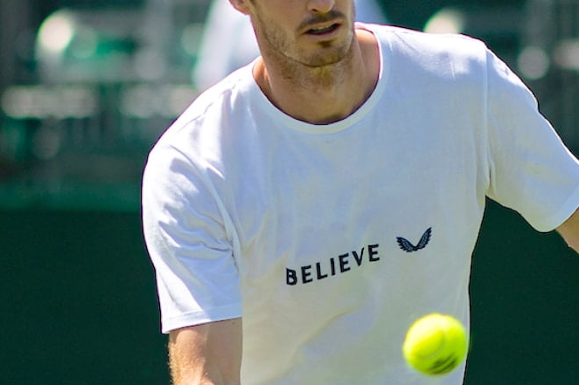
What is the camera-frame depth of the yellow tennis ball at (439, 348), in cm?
672.3
